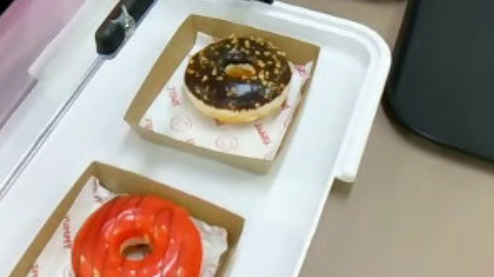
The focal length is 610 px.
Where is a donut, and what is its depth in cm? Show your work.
Location: (137, 249)
Opposite edges: (72, 255), (201, 255)
Apparent span = 201 - 72 = 129 px
Actual span ~ 9.0 cm
Distance from the camera = focal length * actual span / apparent span = 610 * 9.0 / 129 = 42.6 cm
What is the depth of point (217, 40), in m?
0.548
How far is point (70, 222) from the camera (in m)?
0.450
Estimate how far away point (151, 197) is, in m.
0.444
